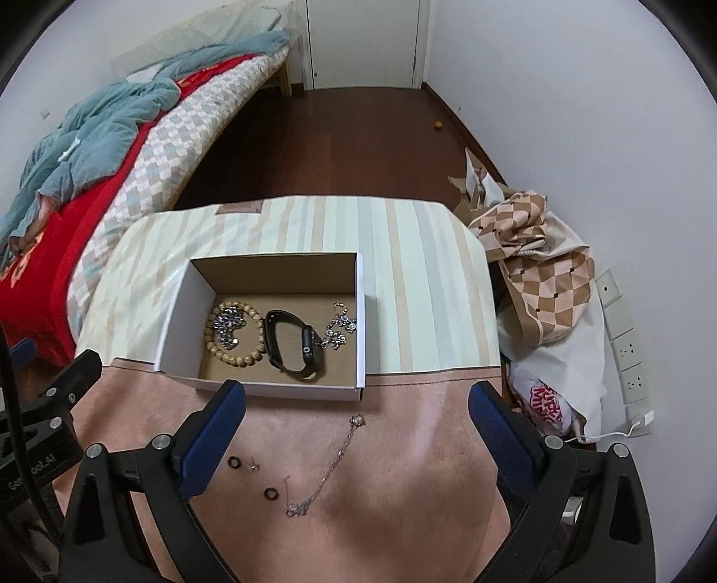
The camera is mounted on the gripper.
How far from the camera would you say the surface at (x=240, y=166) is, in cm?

115.5

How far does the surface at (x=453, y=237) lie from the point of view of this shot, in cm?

32.9

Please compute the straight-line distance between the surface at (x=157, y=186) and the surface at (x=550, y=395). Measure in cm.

97.7

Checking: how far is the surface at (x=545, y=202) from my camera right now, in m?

0.567

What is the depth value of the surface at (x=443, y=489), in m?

0.208

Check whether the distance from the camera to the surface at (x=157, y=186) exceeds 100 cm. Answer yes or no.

no

